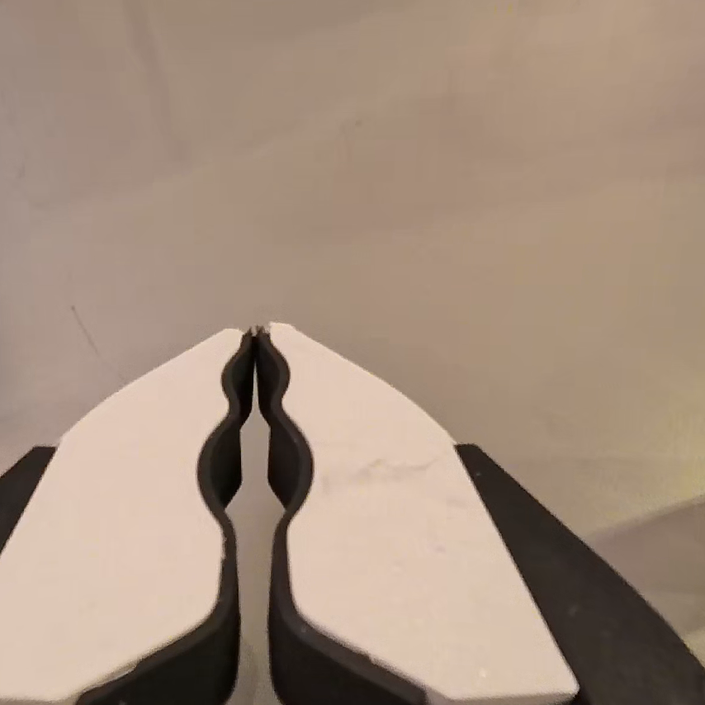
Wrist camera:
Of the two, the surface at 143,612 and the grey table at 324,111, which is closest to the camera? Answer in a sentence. Of the surface at 143,612 and the grey table at 324,111, the shallower in depth is the surface at 143,612.
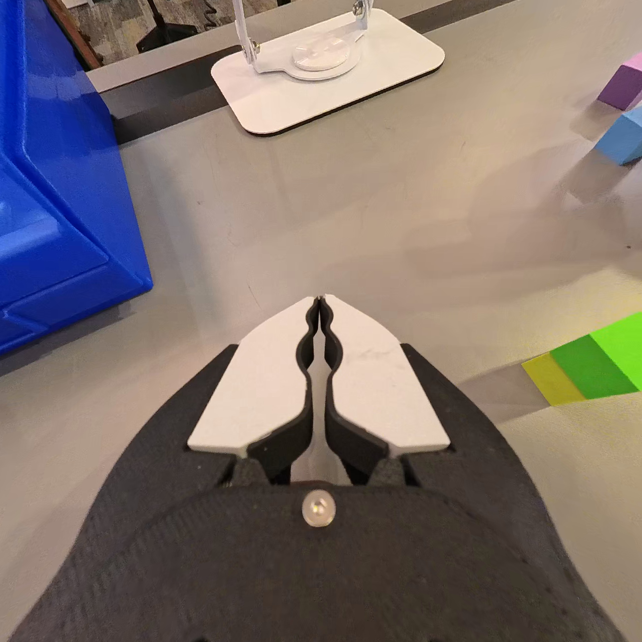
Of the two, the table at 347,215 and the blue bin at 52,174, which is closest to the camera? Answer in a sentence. Of the table at 347,215 and the blue bin at 52,174, the shallower in depth is the blue bin.
